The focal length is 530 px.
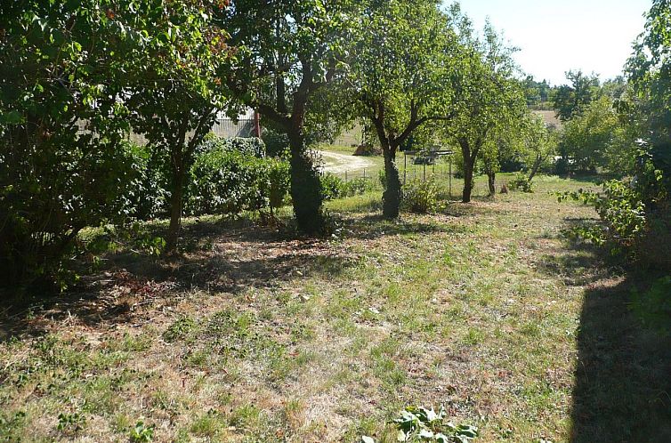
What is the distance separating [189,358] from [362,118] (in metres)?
11.4

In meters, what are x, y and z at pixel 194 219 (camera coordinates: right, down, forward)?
(-3.35, -0.05, 12.52)

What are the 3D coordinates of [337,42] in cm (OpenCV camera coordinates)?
(4, -290, 854)

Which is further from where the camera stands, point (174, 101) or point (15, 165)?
point (174, 101)

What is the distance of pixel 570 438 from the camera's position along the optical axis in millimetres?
3861

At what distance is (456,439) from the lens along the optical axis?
3.81 m

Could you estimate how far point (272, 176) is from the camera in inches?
500

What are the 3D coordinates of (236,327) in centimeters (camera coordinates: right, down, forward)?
(-108, 116, 574)

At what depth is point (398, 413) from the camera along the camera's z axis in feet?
13.5

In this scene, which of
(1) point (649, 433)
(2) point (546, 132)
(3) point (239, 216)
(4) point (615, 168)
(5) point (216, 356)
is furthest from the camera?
(2) point (546, 132)

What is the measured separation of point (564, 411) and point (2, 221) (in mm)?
5760

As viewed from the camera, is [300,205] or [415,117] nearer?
[300,205]

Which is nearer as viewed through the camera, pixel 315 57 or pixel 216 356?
pixel 216 356

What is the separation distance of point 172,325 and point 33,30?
3211 millimetres

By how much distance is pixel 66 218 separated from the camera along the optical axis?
588cm

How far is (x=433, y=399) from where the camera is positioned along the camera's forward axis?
4391 mm

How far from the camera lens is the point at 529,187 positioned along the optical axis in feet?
96.8

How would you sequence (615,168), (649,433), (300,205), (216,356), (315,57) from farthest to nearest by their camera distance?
(615,168), (300,205), (315,57), (216,356), (649,433)

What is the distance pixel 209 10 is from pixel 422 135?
11600 mm

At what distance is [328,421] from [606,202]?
18.3 ft

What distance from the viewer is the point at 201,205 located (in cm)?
1330

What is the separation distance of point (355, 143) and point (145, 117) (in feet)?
150

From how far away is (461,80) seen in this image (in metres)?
13.0
